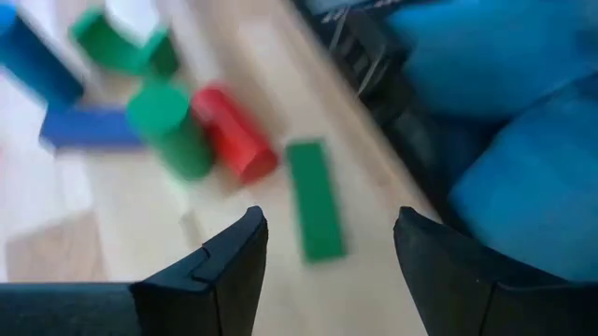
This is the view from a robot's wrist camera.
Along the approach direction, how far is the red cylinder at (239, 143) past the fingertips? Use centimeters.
roughly 7.2 centimeters
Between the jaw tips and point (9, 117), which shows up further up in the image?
point (9, 117)
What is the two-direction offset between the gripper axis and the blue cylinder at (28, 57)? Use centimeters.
16.4 centimeters to the left, 5.8 centimeters up
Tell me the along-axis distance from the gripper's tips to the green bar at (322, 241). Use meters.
roughly 0.047 meters
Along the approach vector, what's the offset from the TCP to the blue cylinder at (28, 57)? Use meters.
roughly 0.083 meters
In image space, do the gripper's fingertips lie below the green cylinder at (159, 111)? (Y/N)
Y
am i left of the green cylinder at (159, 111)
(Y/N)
N
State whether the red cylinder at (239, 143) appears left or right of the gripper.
left
